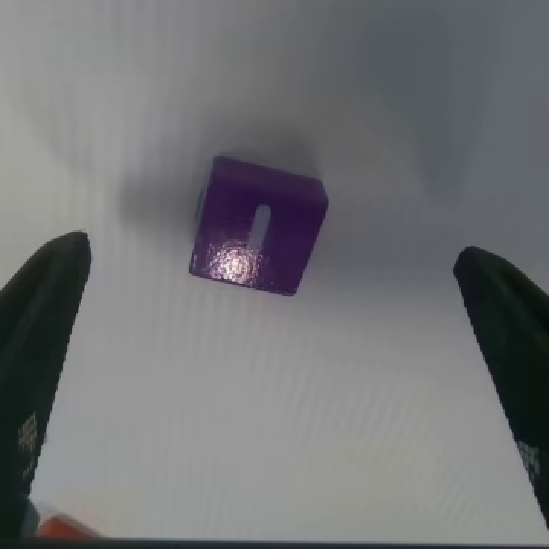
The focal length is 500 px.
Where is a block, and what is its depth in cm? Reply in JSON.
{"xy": [263, 205], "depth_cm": 12.1}
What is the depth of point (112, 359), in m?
0.167
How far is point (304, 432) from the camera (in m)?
0.184
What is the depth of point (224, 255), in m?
0.129
